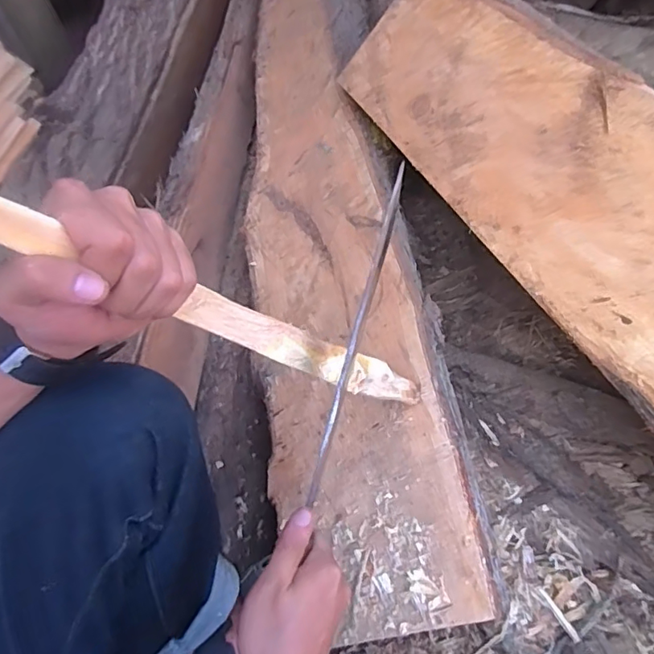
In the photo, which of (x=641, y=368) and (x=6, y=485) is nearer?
(x=6, y=485)

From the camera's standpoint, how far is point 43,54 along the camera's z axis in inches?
58.06

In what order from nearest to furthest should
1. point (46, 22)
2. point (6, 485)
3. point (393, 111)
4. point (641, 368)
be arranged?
point (6, 485)
point (641, 368)
point (393, 111)
point (46, 22)

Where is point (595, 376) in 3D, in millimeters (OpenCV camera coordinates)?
(471, 86, 884)

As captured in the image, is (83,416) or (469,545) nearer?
(83,416)

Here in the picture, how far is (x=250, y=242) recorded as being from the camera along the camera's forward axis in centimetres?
93.4

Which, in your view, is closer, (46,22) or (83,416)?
(83,416)

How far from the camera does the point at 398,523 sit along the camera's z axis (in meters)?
0.65

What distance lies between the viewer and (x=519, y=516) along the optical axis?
0.78 meters

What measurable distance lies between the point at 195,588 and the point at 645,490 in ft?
2.19

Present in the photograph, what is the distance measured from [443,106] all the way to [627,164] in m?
0.30

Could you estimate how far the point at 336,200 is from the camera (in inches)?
35.35

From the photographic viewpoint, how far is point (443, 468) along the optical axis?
2.164ft

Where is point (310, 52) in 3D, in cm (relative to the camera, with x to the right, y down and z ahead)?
(-3.1, -56.1, 106.5)

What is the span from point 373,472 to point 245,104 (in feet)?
2.78

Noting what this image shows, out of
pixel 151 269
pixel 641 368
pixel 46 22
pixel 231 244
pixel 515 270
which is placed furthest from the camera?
pixel 46 22

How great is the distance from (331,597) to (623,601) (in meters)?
0.56

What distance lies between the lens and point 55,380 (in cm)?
32.7

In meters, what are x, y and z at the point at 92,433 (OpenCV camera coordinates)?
(-0.147, 0.067, 0.345)

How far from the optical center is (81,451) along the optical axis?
1.117ft

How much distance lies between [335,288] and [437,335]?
178 millimetres

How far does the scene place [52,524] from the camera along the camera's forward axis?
0.34m

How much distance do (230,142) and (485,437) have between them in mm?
761
